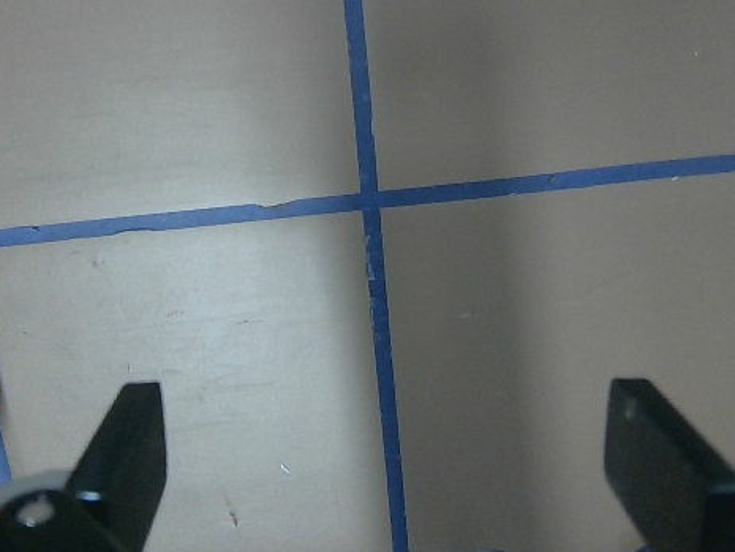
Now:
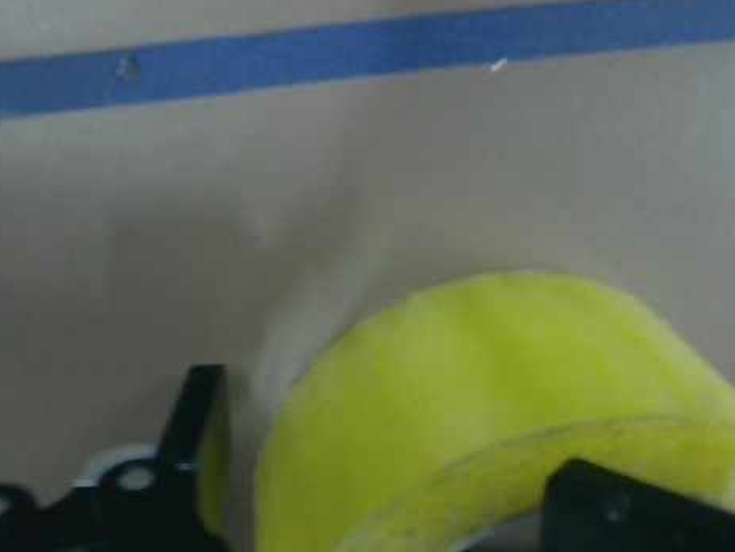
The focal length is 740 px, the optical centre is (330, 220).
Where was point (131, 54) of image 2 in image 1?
[548, 175]
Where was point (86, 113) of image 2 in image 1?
[530, 194]
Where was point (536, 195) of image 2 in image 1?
[688, 226]
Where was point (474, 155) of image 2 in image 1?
[664, 210]
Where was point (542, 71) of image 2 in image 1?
[689, 180]
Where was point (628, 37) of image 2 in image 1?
[721, 168]
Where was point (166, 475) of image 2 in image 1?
on the gripper
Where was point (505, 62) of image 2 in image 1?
[675, 177]
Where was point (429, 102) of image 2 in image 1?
[648, 191]
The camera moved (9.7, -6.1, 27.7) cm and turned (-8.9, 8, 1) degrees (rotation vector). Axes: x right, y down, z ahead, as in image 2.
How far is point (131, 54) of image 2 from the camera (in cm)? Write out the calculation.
In image 1: (548, 175)
Lens distortion: small
Without the rotation = (548, 175) rotated by (8.9, -8, -1) degrees = (441, 58)
Parallax in x = 441 - 131 = 310 px
Pixels from centre = 441 - 330 = 111 px
Depth = (focal length * move right - pixels from centre * move ahead) / parallax = (740 * 9.7 - 111 * 27.7) / 310 = (7178 - 3074.7) / 310 = 4103.3 / 310 = 13.2 cm
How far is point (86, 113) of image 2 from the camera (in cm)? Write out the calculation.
In image 1: (530, 194)
Lens distortion: small
Without the rotation = (530, 194) rotated by (8.9, -8, -1) degrees = (423, 77)
Parallax in x = 423 - 86 = 337 px
Pixels from centre = 423 - 330 = 93 px
Depth = (focal length * move right - pixels from centre * move ahead) / parallax = (740 * 9.7 - 93 * 27.7) / 337 = (7178 - 2576.1) / 337 = 4601.9 / 337 = 13.7 cm
